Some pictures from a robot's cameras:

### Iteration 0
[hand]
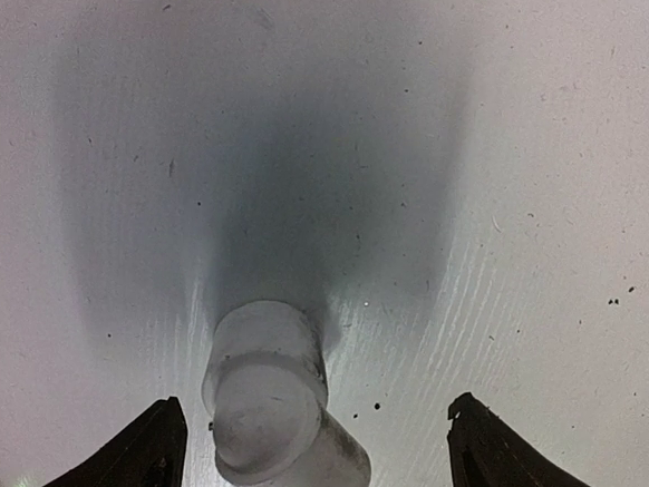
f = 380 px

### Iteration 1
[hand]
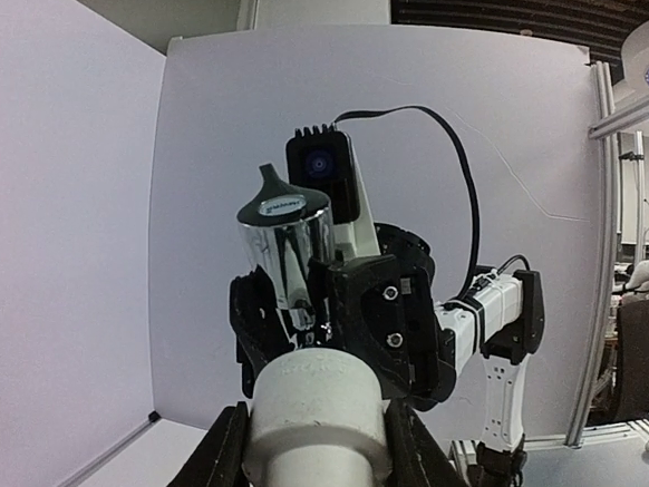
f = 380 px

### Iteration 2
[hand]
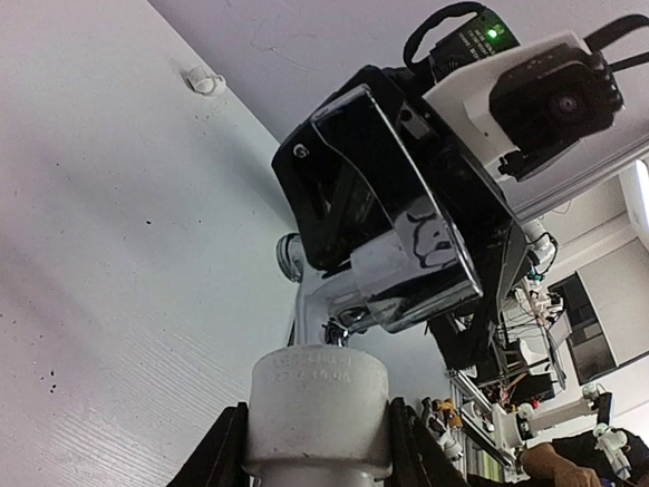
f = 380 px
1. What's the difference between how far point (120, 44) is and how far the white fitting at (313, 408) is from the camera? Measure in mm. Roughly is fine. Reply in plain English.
About 399 mm further away.
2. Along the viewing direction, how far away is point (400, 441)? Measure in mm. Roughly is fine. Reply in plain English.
About 79 mm.
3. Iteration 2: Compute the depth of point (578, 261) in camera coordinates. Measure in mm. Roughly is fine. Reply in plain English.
I'd say 5200 mm.
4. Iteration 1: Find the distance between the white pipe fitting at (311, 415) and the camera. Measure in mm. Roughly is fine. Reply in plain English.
80 mm, roughly.
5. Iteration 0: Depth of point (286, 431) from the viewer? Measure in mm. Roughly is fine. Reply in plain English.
About 81 mm from the camera.
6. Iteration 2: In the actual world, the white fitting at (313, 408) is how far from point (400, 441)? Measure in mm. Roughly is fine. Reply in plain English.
About 22 mm apart.
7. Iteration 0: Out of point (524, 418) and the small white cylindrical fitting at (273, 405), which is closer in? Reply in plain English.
I'd say the small white cylindrical fitting at (273, 405).
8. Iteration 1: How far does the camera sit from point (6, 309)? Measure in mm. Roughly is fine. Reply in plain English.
Depth: 446 mm.
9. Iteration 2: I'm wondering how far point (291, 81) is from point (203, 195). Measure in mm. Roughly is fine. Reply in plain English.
I get 332 mm.
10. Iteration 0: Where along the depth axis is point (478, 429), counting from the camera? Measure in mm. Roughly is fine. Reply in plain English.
I'd estimate 81 mm.
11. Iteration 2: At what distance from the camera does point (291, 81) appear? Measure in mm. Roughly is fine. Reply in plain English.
Its depth is about 696 mm.
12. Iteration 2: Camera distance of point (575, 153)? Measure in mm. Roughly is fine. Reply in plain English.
695 mm or so.
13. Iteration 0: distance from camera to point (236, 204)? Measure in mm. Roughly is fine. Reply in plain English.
About 113 mm from the camera.
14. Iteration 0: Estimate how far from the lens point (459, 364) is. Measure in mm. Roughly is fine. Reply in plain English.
Somewhere near 141 mm.
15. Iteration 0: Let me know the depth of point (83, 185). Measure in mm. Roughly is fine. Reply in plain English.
About 106 mm from the camera.
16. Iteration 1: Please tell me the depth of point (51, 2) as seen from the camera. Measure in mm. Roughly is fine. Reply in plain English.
Its depth is about 445 mm.
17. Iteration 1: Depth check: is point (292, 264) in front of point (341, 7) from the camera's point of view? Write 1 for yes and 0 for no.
1
